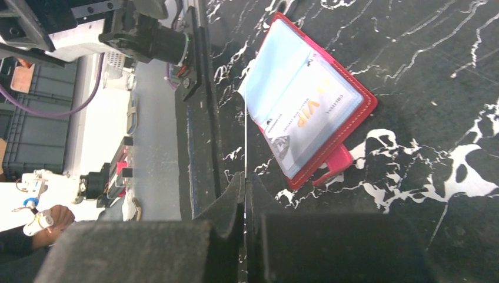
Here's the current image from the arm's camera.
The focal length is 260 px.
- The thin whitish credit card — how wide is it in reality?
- The thin whitish credit card: about 9.2 centimeters.
